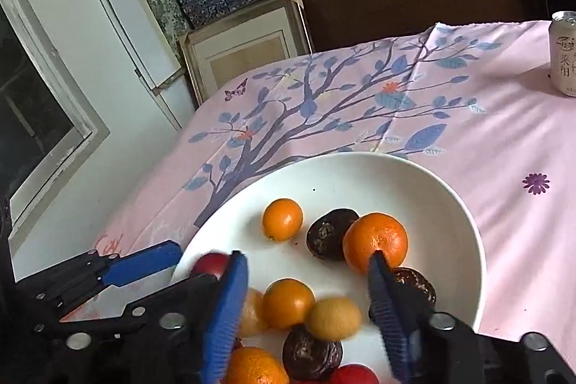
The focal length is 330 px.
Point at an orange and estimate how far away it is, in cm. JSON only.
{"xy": [373, 232], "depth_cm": 21.5}
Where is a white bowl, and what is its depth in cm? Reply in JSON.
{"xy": [367, 182], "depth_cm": 29.2}
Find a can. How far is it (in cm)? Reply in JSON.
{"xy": [573, 41], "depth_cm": 24.1}
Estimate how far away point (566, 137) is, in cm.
25.0
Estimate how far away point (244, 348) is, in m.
0.19
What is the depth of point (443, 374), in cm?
5.7
